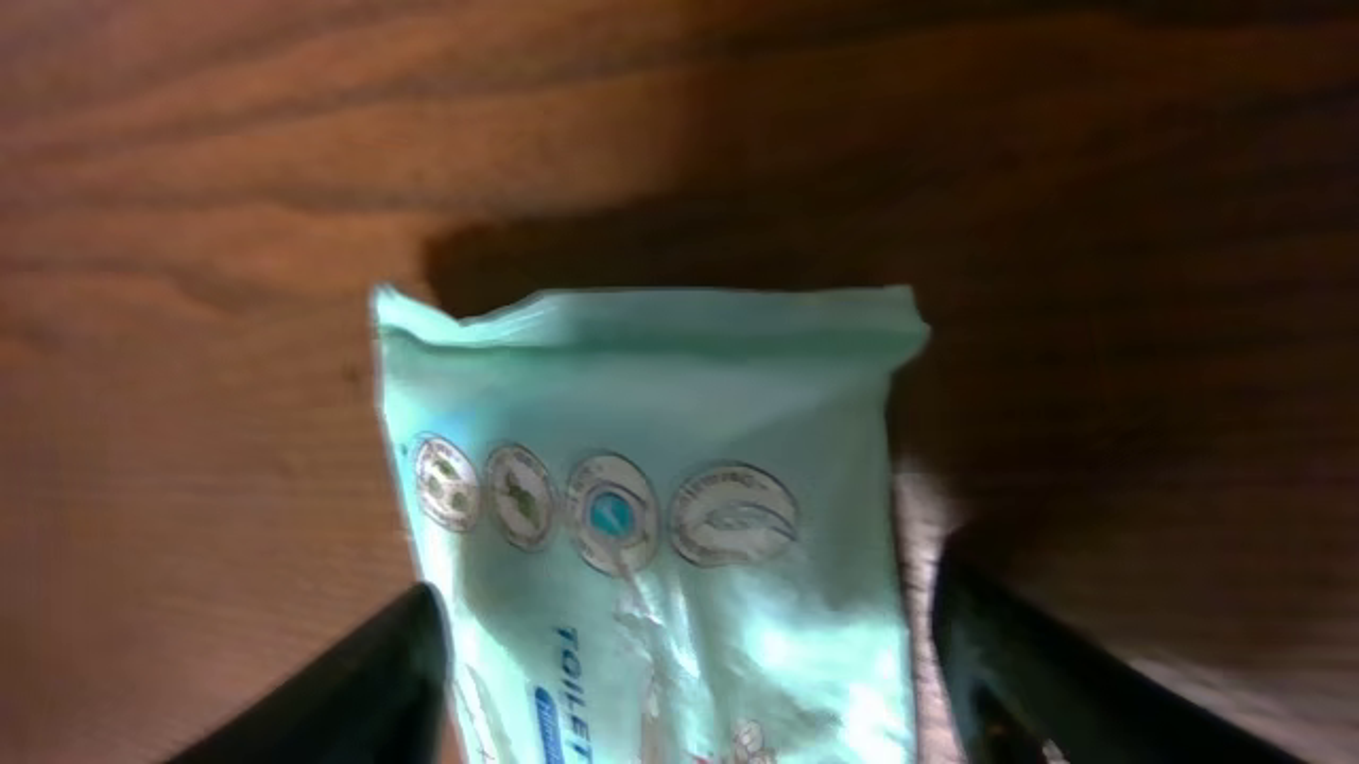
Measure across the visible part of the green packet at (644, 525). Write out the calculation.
Real span ≈ 7.3 cm
Endpoints: (408, 525), (890, 525)
Span in pixels = 890 − 408 = 482 px
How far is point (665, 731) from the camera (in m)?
0.099
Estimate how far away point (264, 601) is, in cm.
17.5
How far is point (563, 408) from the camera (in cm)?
9.2
